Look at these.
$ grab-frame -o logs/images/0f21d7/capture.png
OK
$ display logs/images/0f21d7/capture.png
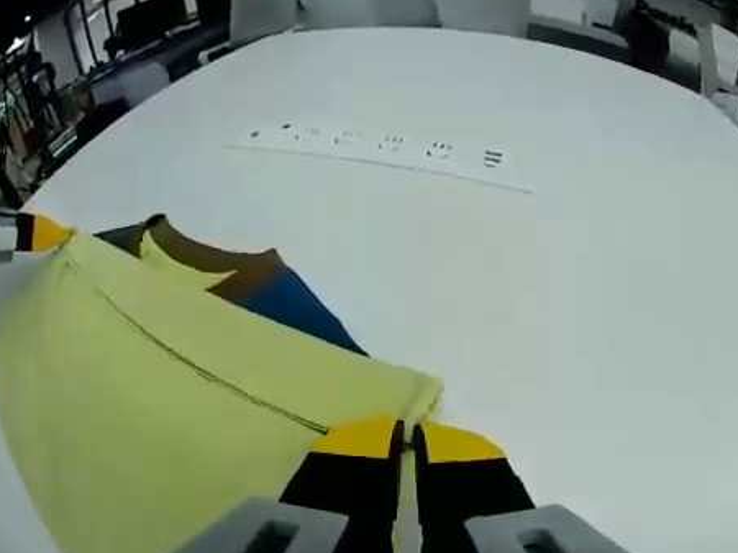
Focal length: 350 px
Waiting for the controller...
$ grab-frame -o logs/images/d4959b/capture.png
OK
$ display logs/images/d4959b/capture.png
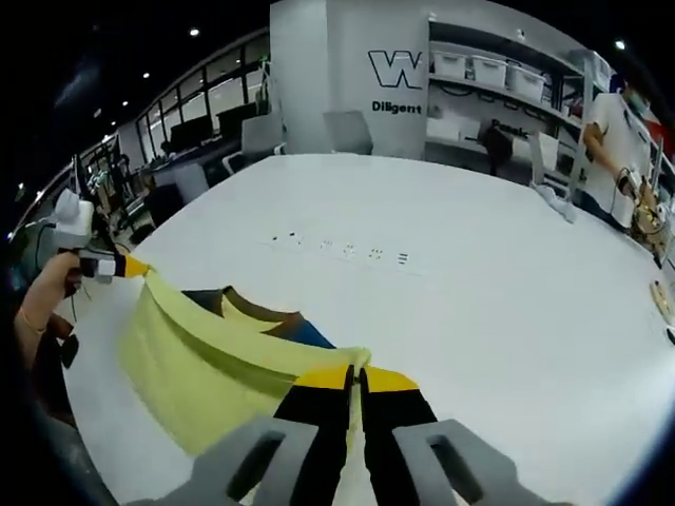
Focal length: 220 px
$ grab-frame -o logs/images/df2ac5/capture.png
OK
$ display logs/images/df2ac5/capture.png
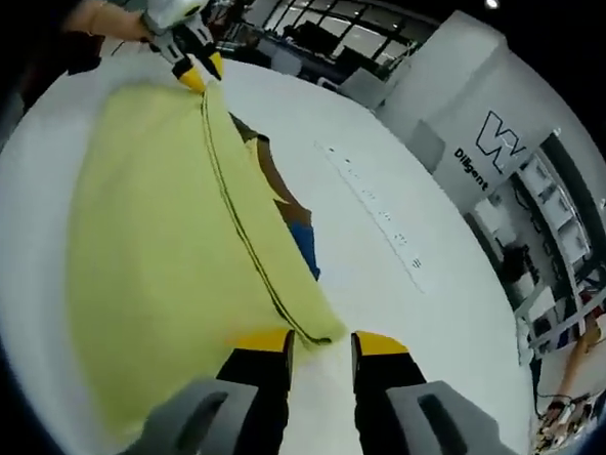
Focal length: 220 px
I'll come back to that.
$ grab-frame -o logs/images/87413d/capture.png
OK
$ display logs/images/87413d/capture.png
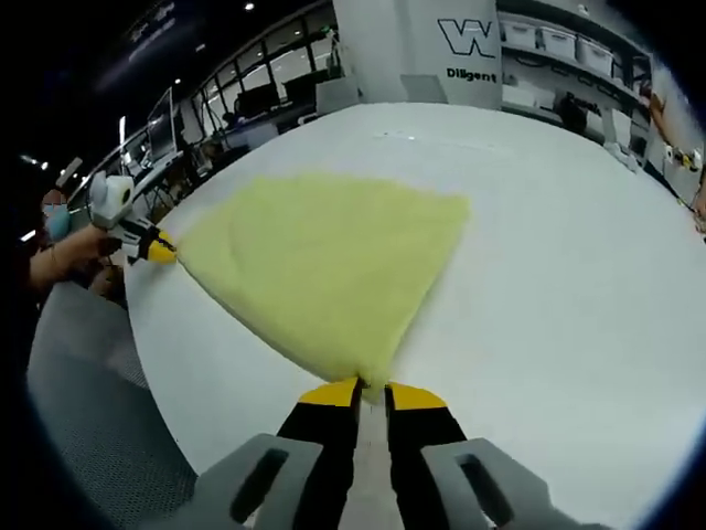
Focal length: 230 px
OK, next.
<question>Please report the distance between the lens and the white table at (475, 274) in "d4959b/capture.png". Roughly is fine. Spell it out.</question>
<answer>Thirty centimetres</answer>
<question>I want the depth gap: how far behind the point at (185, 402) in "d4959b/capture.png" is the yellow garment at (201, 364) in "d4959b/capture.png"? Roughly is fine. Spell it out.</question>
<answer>Four centimetres</answer>
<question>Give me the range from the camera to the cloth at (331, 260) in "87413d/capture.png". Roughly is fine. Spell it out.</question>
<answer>Nineteen centimetres</answer>
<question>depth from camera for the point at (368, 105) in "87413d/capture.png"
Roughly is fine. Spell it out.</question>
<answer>Ninety centimetres</answer>
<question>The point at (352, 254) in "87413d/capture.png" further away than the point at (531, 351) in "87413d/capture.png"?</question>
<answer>Yes</answer>
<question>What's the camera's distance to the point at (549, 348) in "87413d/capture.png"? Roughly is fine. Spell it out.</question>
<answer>Eleven centimetres</answer>
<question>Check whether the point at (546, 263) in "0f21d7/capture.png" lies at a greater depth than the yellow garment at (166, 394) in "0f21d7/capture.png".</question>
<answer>Yes</answer>
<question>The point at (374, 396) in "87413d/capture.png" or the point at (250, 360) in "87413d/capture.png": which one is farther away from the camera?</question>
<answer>The point at (250, 360) in "87413d/capture.png"</answer>
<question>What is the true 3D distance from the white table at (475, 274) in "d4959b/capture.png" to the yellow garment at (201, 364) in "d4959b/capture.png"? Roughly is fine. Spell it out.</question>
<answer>Thirty-nine centimetres</answer>
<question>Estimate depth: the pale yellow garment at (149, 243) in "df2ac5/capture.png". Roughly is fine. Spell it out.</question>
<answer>Twelve centimetres</answer>
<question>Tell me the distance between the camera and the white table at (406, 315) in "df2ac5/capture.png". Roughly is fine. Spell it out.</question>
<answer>Twenty centimetres</answer>
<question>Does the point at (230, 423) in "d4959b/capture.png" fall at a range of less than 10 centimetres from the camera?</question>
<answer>No</answer>
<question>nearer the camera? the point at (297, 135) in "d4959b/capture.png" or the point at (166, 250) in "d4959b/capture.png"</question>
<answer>The point at (166, 250) in "d4959b/capture.png"</answer>
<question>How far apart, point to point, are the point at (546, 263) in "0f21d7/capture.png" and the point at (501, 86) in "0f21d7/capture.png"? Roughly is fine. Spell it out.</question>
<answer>Thirty centimetres</answer>
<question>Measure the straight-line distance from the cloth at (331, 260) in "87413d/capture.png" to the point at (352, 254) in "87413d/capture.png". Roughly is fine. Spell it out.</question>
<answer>Two centimetres</answer>
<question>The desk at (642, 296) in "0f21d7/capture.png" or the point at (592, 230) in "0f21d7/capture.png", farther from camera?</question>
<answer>The point at (592, 230) in "0f21d7/capture.png"</answer>
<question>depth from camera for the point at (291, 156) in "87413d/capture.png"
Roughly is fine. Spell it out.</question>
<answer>Forty-six centimetres</answer>
